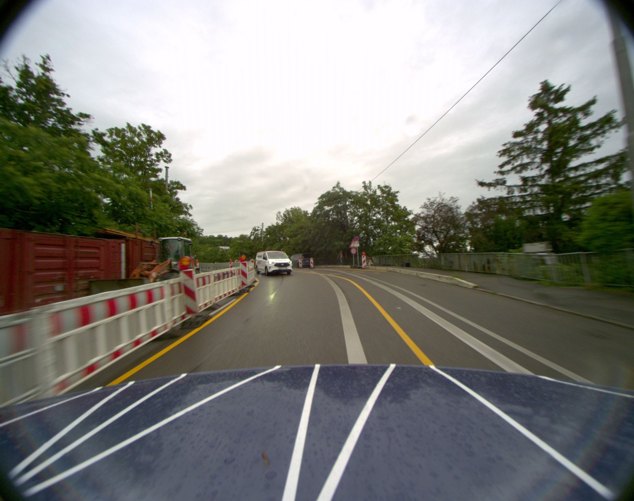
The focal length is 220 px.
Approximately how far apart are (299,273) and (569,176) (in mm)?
19946

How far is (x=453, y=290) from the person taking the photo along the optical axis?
8.35 meters

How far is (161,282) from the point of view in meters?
9.59

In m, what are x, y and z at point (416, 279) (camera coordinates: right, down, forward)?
(5.06, 1.37, 11.51)

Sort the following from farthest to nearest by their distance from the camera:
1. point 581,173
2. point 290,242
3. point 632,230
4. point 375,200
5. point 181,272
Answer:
point 290,242 > point 375,200 > point 581,173 > point 181,272 > point 632,230

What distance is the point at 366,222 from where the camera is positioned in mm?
25609

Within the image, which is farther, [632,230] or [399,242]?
[399,242]

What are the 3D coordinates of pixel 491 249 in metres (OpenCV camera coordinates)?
(9.61, -0.20, 12.37)

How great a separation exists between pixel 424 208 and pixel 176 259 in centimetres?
1486

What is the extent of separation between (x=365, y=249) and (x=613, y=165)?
18.7 m

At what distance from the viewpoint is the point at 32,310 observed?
6.37 meters

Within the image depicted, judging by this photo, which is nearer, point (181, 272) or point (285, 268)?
point (181, 272)

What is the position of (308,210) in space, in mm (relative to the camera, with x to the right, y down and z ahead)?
(-2264, -9324, 49151)

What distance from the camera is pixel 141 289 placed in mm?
8158

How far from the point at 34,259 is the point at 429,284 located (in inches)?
533

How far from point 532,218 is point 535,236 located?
1.40 metres

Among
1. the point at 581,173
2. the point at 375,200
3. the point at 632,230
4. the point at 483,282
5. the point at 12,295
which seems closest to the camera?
the point at 632,230

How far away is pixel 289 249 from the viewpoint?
36974 mm

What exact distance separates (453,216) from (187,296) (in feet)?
51.7

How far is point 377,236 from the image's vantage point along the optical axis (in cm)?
2784

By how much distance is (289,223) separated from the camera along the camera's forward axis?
4869 cm

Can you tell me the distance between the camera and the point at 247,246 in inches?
1718
